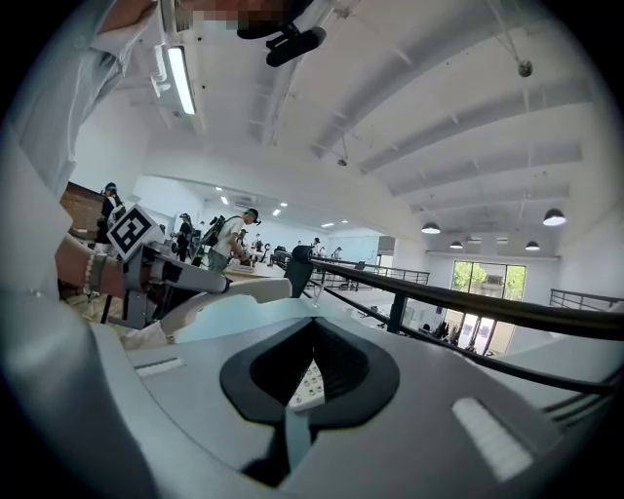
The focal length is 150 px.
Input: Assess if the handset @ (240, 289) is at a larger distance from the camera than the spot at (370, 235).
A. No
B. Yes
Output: A
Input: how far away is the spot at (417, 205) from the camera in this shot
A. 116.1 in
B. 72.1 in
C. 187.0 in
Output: C
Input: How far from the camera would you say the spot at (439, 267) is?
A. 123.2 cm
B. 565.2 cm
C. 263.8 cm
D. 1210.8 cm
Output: B
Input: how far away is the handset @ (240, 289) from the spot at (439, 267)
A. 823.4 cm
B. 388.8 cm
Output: A
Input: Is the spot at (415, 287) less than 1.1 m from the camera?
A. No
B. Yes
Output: B
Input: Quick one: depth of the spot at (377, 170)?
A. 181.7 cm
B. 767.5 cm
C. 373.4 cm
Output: C
